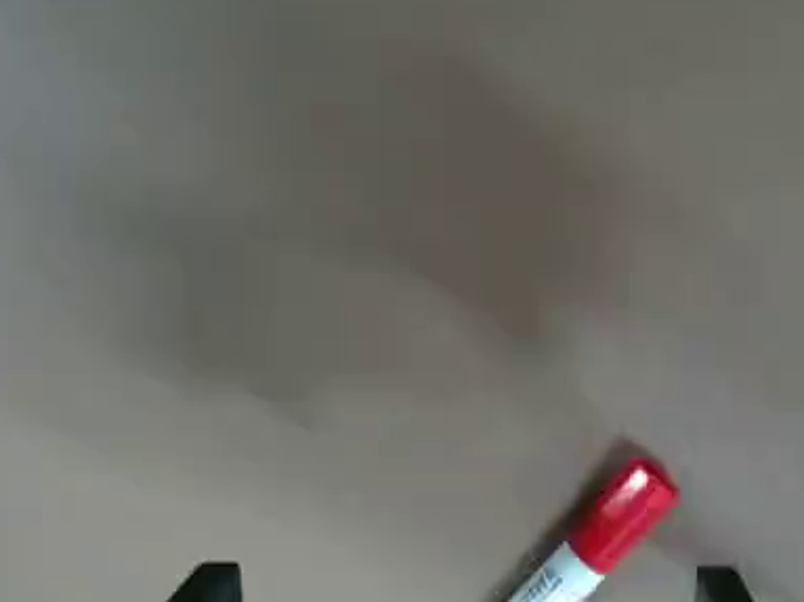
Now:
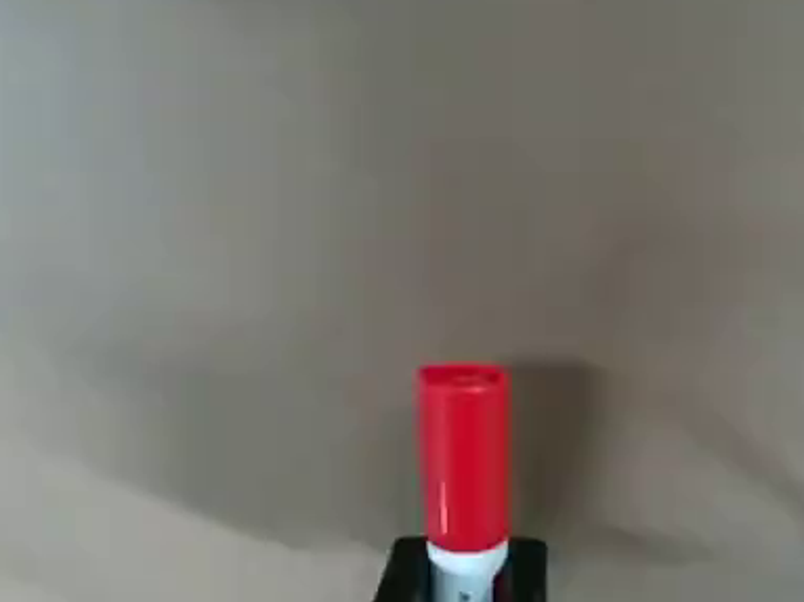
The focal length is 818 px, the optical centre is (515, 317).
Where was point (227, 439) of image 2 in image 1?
[311, 412]
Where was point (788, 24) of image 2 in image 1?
[743, 161]
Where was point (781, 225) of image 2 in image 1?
[725, 294]
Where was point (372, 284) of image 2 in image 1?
[435, 308]
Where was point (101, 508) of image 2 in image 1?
[204, 457]
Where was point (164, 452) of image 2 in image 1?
[261, 418]
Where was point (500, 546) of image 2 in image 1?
moved
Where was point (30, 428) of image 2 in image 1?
[156, 393]
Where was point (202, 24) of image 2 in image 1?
[334, 112]
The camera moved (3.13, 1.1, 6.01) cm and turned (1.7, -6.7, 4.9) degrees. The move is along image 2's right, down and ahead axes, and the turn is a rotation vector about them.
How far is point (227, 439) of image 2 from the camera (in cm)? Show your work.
In image 1: (311, 412)
Lens distortion: small
Without the rotation = (311, 412) rotated by (-1.7, 6.7, -4.9) degrees = (419, 447)
Parallax in x = 419 - 227 = 192 px
Pixels from centre = 419 - 515 = -96 px
Depth = (focal length × move right - pixels from centre × move ahead) / parallax = (818 × 3.13 - (-96) × 6.01) / 192 = (2560.34 - (-576.96)) / 192 = 3137.3 / 192 = 16.3 cm
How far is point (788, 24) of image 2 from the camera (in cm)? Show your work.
In image 1: (743, 161)
Lens distortion: small
Without the rotation = (743, 161) rotated by (-1.7, 6.7, -4.9) degrees = (834, 157)
Parallax in y = 157 - 24 = 133 px
Pixels from centre = 157 - 317 = -160 px
Depth = (focal length × move down - pixels from centre × move ahead) / parallax = (818 × 1.1 - (-160) × 6.01) / 133 = (899.8 - (-961.6)) / 133 = 1861.4 / 133 = 14.0 cm
